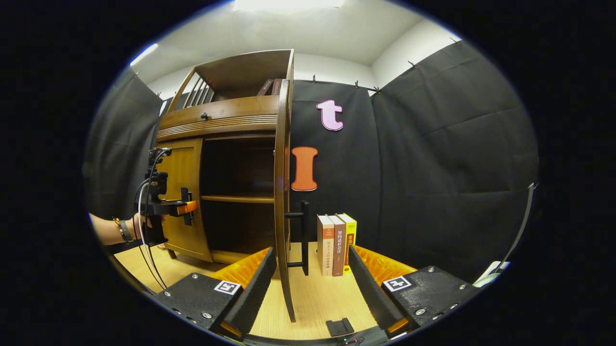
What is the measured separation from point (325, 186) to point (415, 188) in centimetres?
58.4

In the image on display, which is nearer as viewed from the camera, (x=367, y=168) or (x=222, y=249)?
(x=222, y=249)

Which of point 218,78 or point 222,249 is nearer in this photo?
point 222,249

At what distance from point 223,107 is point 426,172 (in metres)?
1.039

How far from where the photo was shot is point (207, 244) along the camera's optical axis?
17.18 inches

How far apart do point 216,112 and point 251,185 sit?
0.482 m

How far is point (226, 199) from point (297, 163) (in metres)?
0.613

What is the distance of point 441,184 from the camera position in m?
0.582

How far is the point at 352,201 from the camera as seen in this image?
102.6cm

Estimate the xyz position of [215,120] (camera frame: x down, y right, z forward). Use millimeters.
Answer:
(-226, -332, 445)

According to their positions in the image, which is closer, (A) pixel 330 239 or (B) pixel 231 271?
(B) pixel 231 271

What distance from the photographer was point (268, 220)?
0.810 metres

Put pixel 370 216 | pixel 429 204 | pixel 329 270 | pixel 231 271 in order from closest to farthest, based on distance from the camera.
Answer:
pixel 231 271, pixel 329 270, pixel 429 204, pixel 370 216

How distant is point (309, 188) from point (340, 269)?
24.24 inches

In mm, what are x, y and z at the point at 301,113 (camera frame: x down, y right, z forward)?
(-518, -50, 1033)

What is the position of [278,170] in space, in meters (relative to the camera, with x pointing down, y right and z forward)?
(-0.008, -0.035, 0.175)

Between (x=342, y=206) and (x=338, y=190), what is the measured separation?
0.133m

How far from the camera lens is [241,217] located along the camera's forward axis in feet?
2.611

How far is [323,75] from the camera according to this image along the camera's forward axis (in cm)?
157.9

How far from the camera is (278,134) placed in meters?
0.179

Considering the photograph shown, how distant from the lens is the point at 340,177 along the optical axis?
1.033 m

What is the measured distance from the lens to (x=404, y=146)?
84.9cm

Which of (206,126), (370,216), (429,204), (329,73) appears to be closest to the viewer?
(206,126)
